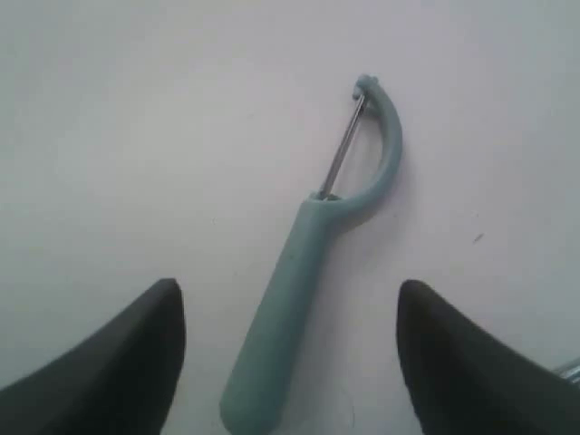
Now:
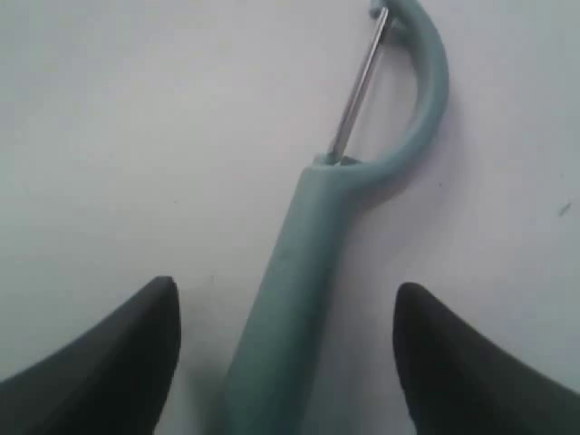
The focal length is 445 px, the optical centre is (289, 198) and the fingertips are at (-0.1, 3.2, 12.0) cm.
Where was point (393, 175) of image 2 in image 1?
[363, 208]
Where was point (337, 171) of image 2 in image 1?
[325, 205]
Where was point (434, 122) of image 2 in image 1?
[392, 173]
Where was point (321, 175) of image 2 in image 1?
[314, 207]
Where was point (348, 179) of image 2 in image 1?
[332, 211]
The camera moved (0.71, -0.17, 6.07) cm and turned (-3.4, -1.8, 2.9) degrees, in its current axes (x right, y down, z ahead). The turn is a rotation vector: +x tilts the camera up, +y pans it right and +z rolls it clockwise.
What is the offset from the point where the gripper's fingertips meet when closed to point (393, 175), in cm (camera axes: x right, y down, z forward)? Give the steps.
Match in image 1: (363, 208)
Lens distortion: small
Corrected for the turn = (363, 208) rotated by (3.4, 1.8, -2.9) degrees = (377, 177)
Shift in x = 377 - 393 = -16 px
Pixels from centre = 377 - 289 = 88 px
Depth = (focal length * move right - pixels from centre * move ahead) / shift = (445 * 0.71 - 88 * 6.07) / (-16) = (315.95 - 534.16) / (-16) = -218.21 / (-16) = 13.6 cm
Right of the camera = (x - centre x) * depth / focal length = (393 - 289) * 13.6 / 445 = 3.2 cm
Down from the camera = (y - centre y) * depth / focal length = (175 - 198) * 13.6 / 445 = -0.7 cm
Offset = (right, down, depth) - fingertips = (3.2, -0.7, 13.6) - (-0.1, 3.2, 12.0) = (3.3, -3.9, 1.6) cm
Between the fingers? no
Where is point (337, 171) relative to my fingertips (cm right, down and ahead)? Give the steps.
Match in image 1: (325, 205)
Lens distortion: small
Corrected for the turn = (325, 205) rotated by (3.4, 1.8, -2.9) degrees = (339, 176)
Shift in y = 176 - 171 = 5 px, too small to triangulate
Depth ≈ 13.1 cm
Right of the camera = (x - centre x) * depth / focal length = (337 - 289) * 13.1 / 445 = 1.4 cm
Down from the camera = (y - centre y) * depth / focal length = (171 - 198) * 13.1 / 445 = -0.8 cm
Offset = (right, down, depth) - fingertips = (1.4, -0.8, 13.1) - (-0.1, 3.2, 12.0) = (1.5, -4.0, 1.1) cm
Between the fingers? no
